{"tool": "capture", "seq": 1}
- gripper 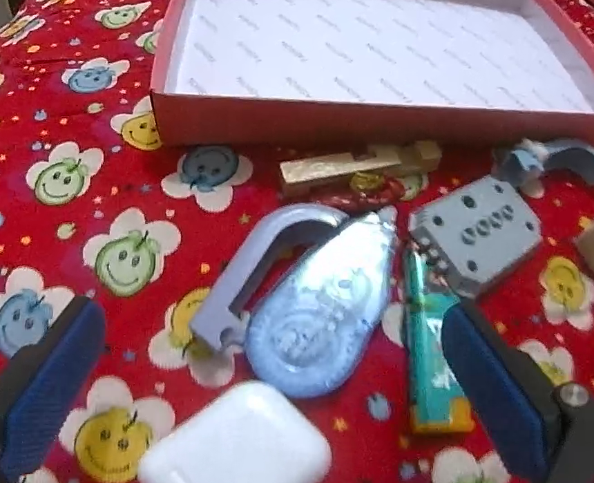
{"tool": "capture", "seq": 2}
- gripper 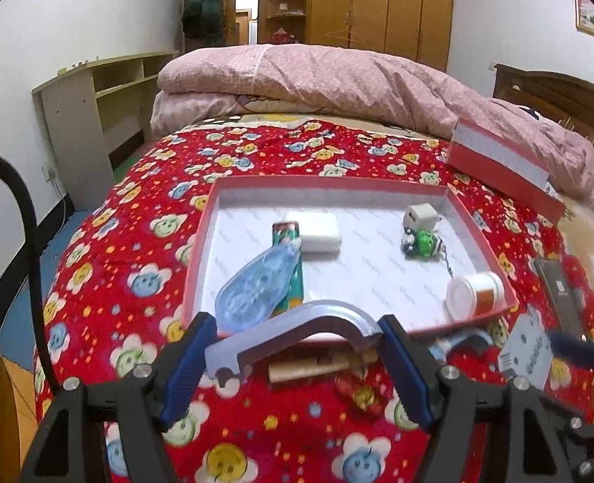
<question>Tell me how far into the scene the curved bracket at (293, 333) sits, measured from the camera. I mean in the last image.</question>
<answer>Depth: 103 millimetres.</answer>
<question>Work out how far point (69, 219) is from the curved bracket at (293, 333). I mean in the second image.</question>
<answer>1569 millimetres or so.</answer>
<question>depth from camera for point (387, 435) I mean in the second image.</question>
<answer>The camera is 138 millimetres from point (387, 435).</answer>
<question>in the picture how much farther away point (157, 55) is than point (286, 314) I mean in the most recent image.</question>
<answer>It's 1256 millimetres deeper.</answer>
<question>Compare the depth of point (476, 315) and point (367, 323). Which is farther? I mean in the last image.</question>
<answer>Point (476, 315) is deeper.</answer>
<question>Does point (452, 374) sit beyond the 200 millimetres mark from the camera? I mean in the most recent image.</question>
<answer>No</answer>
